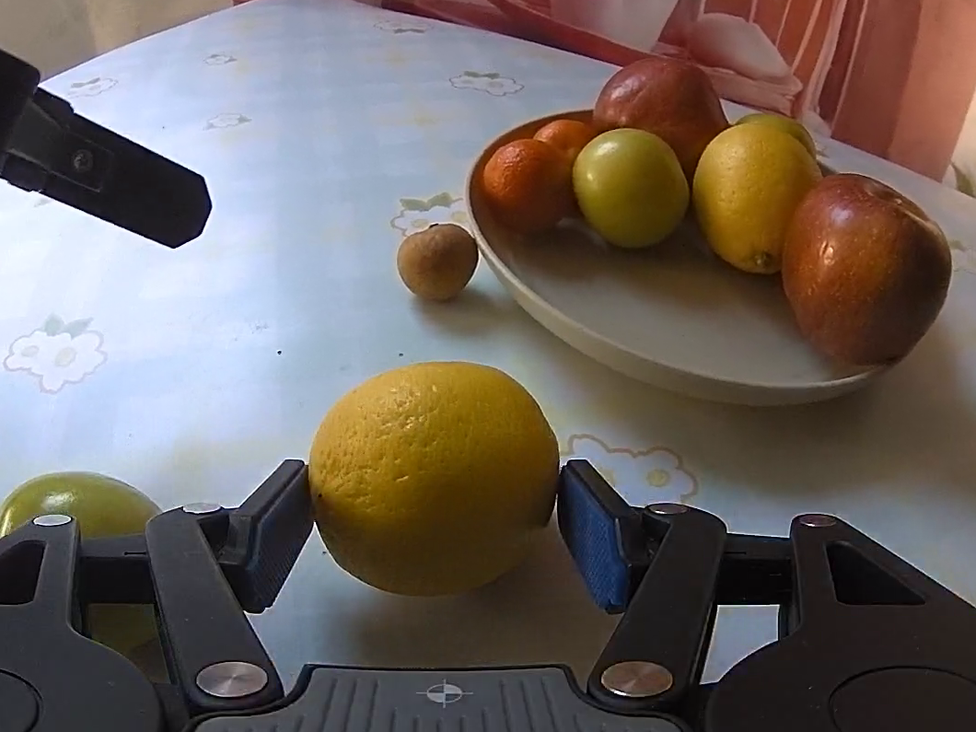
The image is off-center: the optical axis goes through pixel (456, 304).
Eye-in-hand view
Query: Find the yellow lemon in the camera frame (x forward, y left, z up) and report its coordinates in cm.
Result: 11.7, 0.0, -2.8
